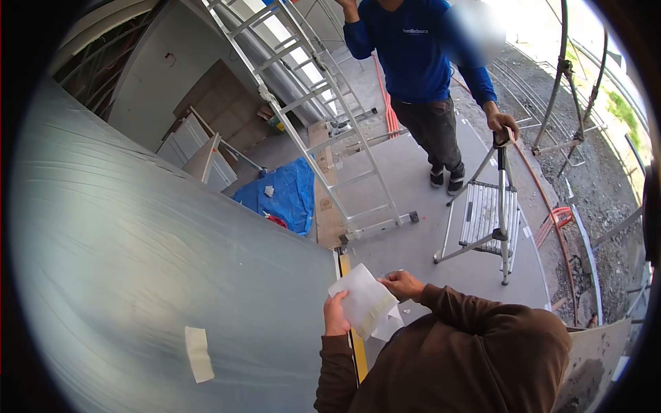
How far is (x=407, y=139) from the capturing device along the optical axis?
5.551 ft

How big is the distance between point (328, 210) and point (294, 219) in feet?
1.167

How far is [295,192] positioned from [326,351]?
1.813m

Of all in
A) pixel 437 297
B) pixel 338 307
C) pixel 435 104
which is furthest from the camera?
pixel 435 104

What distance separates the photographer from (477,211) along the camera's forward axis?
839 mm

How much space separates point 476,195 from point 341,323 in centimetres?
85.6

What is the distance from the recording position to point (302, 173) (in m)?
2.197

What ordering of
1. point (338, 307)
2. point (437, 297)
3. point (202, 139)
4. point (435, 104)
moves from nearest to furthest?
point (437, 297) → point (338, 307) → point (435, 104) → point (202, 139)

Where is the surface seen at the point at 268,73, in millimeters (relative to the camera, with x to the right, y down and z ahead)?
(-686, -1406, 1716)

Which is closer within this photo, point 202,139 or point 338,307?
point 338,307

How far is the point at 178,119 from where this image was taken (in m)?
2.388

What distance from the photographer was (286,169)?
2366mm

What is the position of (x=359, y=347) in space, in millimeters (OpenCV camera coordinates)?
(164, 953, 1279)

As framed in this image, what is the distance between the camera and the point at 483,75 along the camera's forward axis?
440 millimetres

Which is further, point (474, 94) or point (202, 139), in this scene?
point (202, 139)

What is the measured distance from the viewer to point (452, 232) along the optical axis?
46.20 inches

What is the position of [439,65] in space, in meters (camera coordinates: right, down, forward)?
(0.426, -0.613, 0.637)

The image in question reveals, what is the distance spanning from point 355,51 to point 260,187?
200.6cm

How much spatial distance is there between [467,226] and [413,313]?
0.708 metres

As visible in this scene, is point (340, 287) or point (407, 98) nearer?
point (340, 287)

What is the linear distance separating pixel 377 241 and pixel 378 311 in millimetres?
1112

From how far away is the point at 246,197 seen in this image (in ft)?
8.035

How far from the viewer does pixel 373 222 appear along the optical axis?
1518mm
